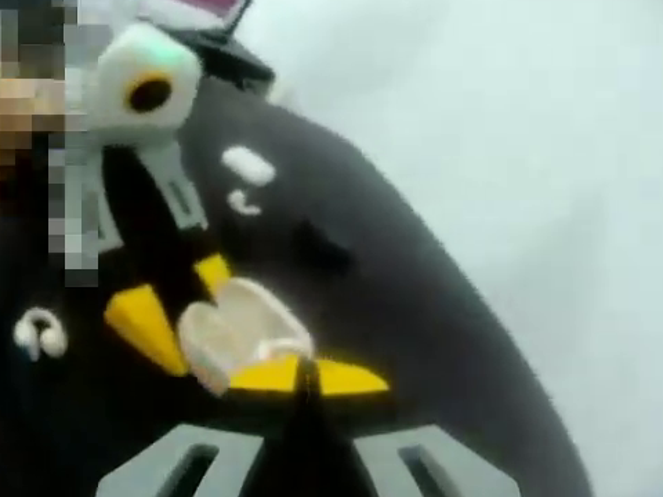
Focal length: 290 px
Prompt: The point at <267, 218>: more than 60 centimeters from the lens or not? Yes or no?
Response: no

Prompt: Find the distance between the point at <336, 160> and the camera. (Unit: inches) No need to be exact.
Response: about 23 inches

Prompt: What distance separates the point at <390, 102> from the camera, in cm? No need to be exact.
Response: about 74 centimeters

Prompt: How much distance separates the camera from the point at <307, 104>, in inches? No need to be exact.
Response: about 40 inches

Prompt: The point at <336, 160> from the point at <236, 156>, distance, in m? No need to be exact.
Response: about 0.32 meters

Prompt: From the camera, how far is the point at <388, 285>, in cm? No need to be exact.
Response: about 33 centimeters

